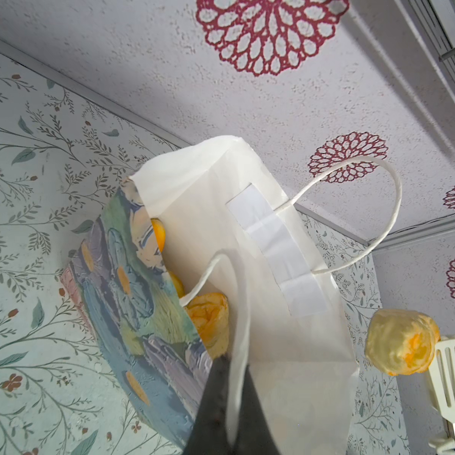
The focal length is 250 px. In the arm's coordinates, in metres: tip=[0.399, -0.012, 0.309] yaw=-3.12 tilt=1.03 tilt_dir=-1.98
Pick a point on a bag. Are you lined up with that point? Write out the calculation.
Bag: pixel (208, 188)
Where the gripper would land if lowered vertically: (85, 357)
Offset right in the picture ~ 0.050 m
Offset up in the picture ~ 0.145 m
Picture right, in the arm's axes = (cos(yaw), sin(yaw)) = (cos(-3.12), sin(-3.12)) = (-1.000, -0.022)
Picture up, in the arm's axes = (-sin(yaw), cos(yaw)) = (0.022, -1.000)
Move = offset right * picture right + offset up * picture up = 0.050 * (-1.000, -0.022) + 0.145 * (0.022, -1.000) = (-0.047, -0.146) m
Target = tip + move = (0.399, -0.012) + (-0.047, -0.146) = (0.352, -0.158) m
Length of the move = sqrt((-0.047)**2 + (-0.146)**2) = 0.153 m
Lined up (within 0.02 m)? 0.153 >= 0.02, so no
